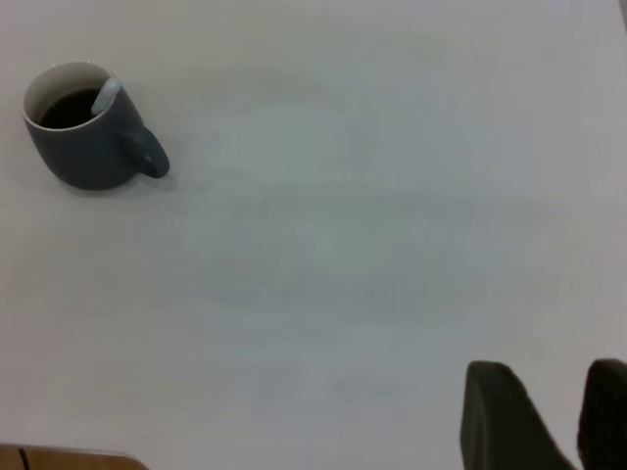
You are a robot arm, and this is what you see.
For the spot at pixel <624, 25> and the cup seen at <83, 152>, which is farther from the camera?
From the camera's viewpoint, the farther of the spot at pixel <624, 25> and the cup seen at <83, 152> is the spot at pixel <624, 25>.
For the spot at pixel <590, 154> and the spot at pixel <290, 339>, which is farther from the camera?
From the camera's viewpoint, the farther of the spot at pixel <590, 154> and the spot at pixel <290, 339> is the spot at pixel <590, 154>.
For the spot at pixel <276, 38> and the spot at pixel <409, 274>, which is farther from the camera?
From the camera's viewpoint, the farther of the spot at pixel <276, 38> and the spot at pixel <409, 274> is the spot at pixel <276, 38>.
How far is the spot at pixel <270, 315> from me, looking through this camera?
In camera coordinates, the spot at pixel <270, 315> has a depth of 56.7 centimeters.
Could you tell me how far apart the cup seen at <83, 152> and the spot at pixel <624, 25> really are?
The Euclidean distance from the cup seen at <83, 152> to the spot at pixel <624, 25> measures 67.6 centimeters.
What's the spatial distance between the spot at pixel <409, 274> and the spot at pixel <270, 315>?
Taking depth into account, the spot at pixel <409, 274> and the spot at pixel <270, 315> are 14.3 centimeters apart.
